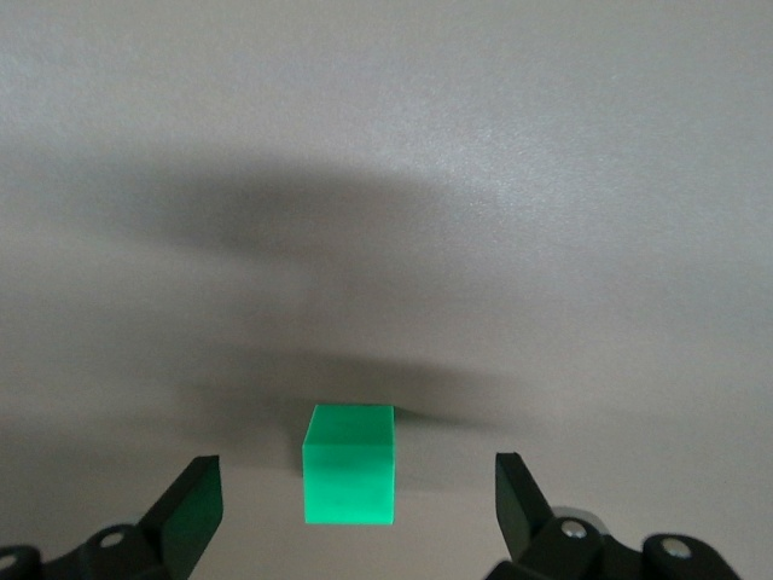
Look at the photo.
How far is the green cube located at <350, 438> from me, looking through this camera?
about 7.1 in
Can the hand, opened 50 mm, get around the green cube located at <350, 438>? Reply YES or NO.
YES
